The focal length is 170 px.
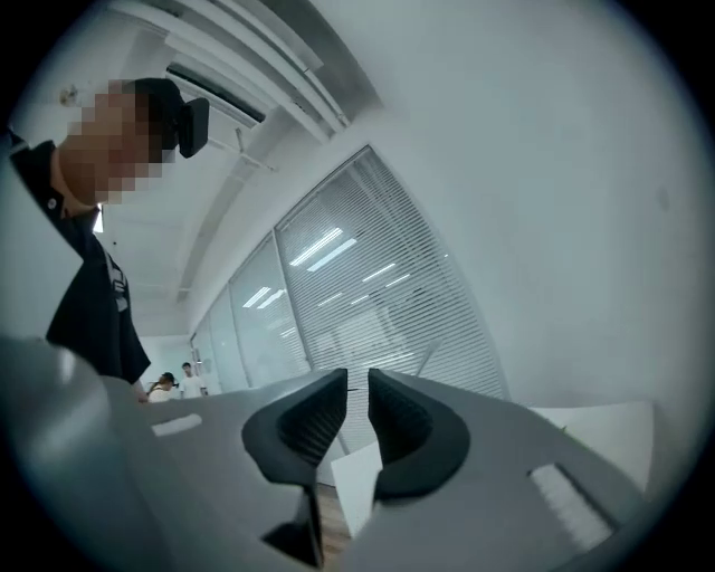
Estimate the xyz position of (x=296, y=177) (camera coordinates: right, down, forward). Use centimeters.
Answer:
(-53.7, -93.5, 131.4)

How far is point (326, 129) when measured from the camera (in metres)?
1.11

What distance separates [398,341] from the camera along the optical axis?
81.6cm

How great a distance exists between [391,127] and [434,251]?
0.89 meters

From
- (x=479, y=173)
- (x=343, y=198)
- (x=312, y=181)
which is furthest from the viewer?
(x=312, y=181)

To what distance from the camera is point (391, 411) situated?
0.07 meters

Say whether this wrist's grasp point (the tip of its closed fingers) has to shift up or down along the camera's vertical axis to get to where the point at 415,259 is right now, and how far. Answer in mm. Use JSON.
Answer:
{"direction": "up", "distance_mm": 164}

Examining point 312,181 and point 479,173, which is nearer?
point 479,173

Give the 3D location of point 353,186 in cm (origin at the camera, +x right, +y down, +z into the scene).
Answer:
(-2.3, -64.3, 104.0)

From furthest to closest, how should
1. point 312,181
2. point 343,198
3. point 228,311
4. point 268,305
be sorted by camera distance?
point 228,311, point 268,305, point 312,181, point 343,198

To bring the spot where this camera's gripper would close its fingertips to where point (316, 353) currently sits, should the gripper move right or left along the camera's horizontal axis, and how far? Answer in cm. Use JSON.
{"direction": "left", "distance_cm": 26.6}

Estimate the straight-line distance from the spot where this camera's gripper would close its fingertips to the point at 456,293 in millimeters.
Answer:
751

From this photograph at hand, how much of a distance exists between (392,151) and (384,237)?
556 mm

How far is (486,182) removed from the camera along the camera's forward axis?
0.60 meters

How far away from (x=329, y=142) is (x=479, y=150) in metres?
1.15

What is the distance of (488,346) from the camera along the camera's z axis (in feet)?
1.95

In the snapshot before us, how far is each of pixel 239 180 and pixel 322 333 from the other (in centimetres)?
222.7

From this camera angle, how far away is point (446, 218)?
2.327 ft

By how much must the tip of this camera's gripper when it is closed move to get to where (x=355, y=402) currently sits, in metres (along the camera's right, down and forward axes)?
(0.000, 0.641, 0.741)

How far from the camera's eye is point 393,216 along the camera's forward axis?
88.5 cm

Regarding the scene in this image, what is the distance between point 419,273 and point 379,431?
2.564 feet

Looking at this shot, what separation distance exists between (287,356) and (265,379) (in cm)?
48.9

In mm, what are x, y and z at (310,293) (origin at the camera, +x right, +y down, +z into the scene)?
(-326, 78, 1141)

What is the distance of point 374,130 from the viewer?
93.7 centimetres

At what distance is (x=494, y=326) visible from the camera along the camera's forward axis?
0.58m

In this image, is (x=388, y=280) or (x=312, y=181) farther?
(x=312, y=181)
